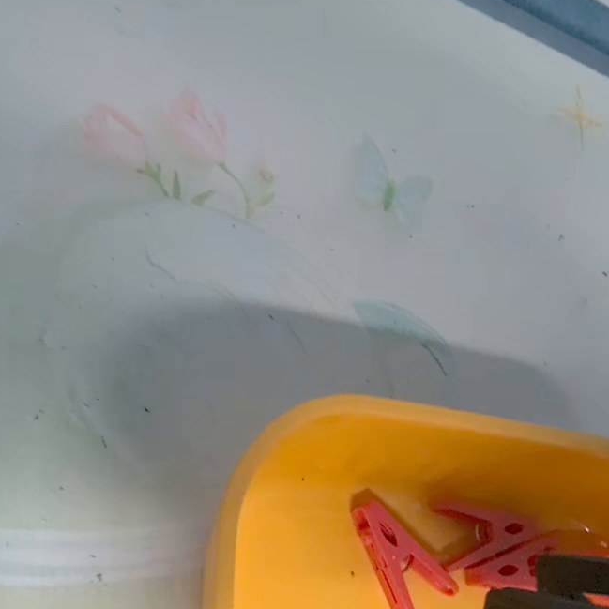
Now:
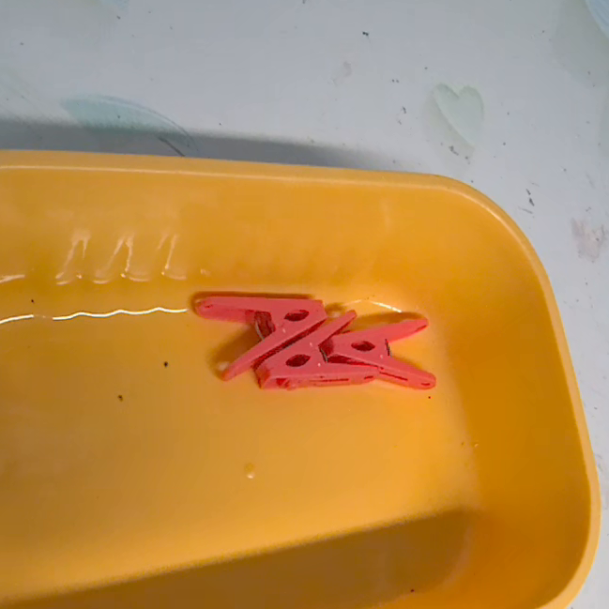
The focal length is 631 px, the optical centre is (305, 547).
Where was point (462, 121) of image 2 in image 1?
out of view
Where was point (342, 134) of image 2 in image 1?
[569, 359]
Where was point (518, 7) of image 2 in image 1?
out of view
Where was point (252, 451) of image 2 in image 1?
out of view
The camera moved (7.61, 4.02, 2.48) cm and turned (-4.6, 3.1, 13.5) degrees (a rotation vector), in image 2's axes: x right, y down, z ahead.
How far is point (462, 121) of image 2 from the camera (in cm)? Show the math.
In image 1: out of view, so can't triangulate
Depth ~ 34.3 cm
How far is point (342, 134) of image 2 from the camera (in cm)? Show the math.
In image 1: (569, 359)
Lens distortion: small, but non-square pixels can throw off triangulation
Depth ~ 30.8 cm
